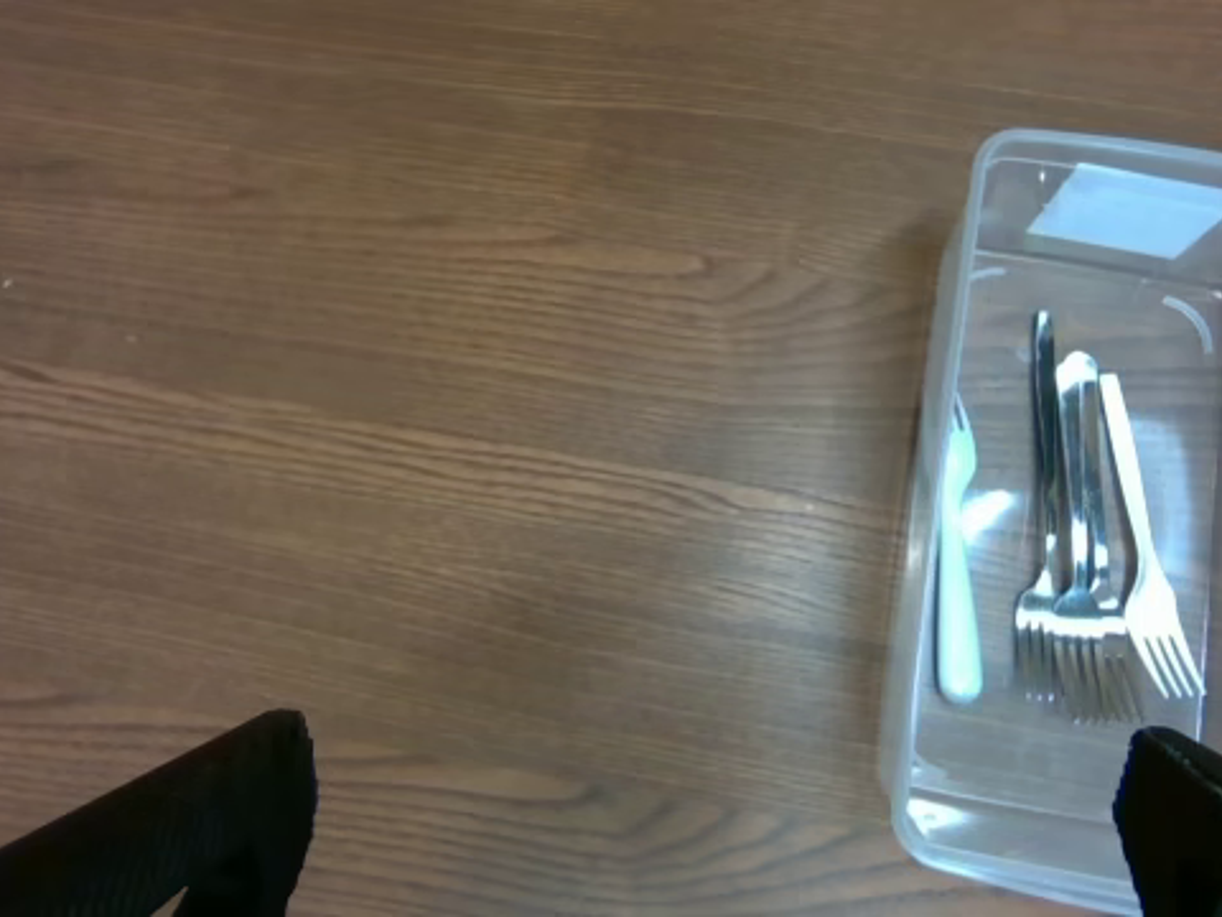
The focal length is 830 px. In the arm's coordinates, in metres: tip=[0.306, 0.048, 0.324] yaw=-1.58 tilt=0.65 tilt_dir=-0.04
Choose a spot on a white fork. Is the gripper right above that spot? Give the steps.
White fork: pixel (1151, 607)
Spot straight below the gripper: (703, 656)
Error right in the image ~ 0.227 m
Error up in the image ~ 0.027 m
Image right, in the arm's axes = (cos(yaw), sin(yaw)) = (cos(-1.58), sin(-1.58)) = (-0.009, -1.000)
Image up, in the arm's axes = (-sin(yaw), cos(yaw)) = (1.000, -0.009)
Move = error right * image right + error up * image up = 0.227 * (-0.009, -1.000) + 0.027 * (1.000, -0.009) = (0.025, -0.227) m
Goal = tip + move = (0.306, 0.048) + (0.025, -0.227) = (0.331, -0.179) m
Distance to move = sqrt(0.025**2 + (-0.227)**2) = 0.228 m
Lined up (within 0.02 m)? 0.228 >= 0.02, so no
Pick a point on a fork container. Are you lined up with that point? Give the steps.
Fork container: pixel (1202, 258)
Spot straight below the gripper: (703, 656)
Error right in the image ~ 0.259 m
Error up in the image ~ 0.207 m
Image right, in the arm's axes = (cos(yaw), sin(yaw)) = (cos(-1.58), sin(-1.58)) = (-0.009, -1.000)
Image up, in the arm's axes = (-sin(yaw), cos(yaw)) = (1.000, -0.009)
Move = error right * image right + error up * image up = 0.259 * (-0.009, -1.000) + 0.207 * (1.000, -0.009) = (0.205, -0.261) m
Goal = tip + move = (0.306, 0.048) + (0.205, -0.261) = (0.511, -0.213) m
Distance to move = sqrt(0.205**2 + (-0.261)**2) = 0.332 m
Lined up (within 0.02 m)? 0.332 >= 0.02, so no
